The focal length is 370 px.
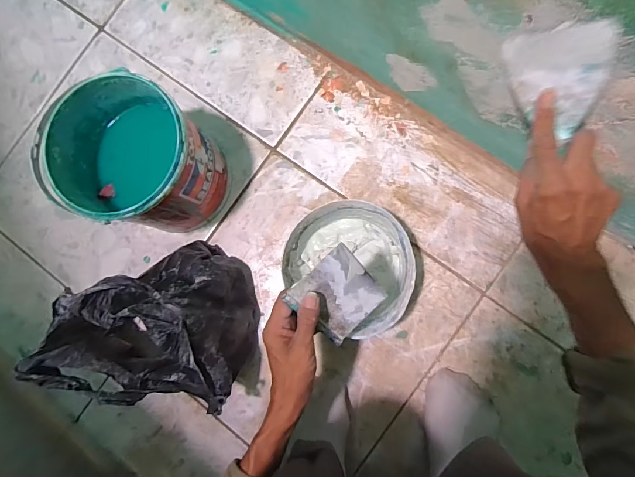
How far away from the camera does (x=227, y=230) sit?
61.7cm

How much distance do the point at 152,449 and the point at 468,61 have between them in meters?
0.71

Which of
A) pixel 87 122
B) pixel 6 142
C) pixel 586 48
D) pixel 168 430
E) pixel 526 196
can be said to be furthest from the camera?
pixel 6 142

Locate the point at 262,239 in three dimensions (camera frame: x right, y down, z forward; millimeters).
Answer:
(-91, 2, 608)

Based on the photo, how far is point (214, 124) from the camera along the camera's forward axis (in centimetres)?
63.4

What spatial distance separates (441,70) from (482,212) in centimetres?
22.8

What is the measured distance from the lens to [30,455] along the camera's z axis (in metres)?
0.54

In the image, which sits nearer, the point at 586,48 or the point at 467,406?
the point at 586,48

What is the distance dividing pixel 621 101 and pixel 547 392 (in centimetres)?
39.6

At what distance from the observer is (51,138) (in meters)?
0.47

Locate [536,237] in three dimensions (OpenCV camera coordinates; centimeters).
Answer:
(22.1, -0.1, 37.5)

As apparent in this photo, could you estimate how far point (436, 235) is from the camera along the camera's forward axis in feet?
1.89

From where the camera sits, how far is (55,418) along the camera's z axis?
60.6 cm

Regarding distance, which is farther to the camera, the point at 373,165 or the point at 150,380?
the point at 373,165

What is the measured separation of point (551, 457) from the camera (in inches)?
20.62

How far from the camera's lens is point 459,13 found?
14.25 inches

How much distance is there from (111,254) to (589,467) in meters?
0.70

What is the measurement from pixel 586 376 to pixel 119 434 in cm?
65.1

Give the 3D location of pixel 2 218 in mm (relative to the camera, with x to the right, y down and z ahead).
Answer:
(-577, -36, 672)

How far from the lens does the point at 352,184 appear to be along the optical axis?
59.9 centimetres

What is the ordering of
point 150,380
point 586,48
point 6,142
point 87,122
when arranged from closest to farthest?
point 586,48 → point 150,380 → point 87,122 → point 6,142

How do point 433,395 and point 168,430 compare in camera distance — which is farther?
point 168,430

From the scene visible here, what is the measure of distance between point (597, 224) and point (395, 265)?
0.877ft
